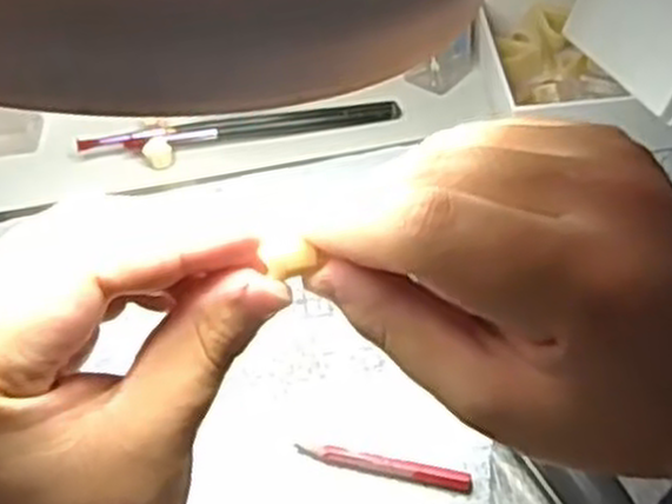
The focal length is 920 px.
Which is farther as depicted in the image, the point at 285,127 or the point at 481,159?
the point at 285,127

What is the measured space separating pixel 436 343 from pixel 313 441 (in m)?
0.19

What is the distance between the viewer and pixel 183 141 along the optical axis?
21.90 inches

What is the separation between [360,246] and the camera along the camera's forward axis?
210mm

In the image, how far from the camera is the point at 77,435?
0.22 meters

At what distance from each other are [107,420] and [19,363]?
0.03m

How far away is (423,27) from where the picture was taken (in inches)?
8.24

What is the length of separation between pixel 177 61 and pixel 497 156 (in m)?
0.08

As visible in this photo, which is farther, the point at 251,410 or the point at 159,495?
the point at 251,410

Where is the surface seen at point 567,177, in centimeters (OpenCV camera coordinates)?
(5.2, -1.7, 20.6)

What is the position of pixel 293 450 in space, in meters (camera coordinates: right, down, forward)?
(-0.018, 0.087, 0.404)

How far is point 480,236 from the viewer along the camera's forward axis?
19.6 centimetres

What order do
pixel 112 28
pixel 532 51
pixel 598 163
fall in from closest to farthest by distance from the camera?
pixel 112 28
pixel 598 163
pixel 532 51

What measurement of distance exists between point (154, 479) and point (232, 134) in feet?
1.17

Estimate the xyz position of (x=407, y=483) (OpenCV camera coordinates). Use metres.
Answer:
(0.031, 0.098, 0.392)

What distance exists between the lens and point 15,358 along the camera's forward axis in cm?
20.7

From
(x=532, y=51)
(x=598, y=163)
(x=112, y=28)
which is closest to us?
(x=112, y=28)

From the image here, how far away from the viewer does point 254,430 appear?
0.41m

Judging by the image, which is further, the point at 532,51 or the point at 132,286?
the point at 532,51

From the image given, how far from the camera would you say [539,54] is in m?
0.56

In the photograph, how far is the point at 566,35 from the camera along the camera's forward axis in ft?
1.86

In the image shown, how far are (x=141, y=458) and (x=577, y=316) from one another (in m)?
0.11
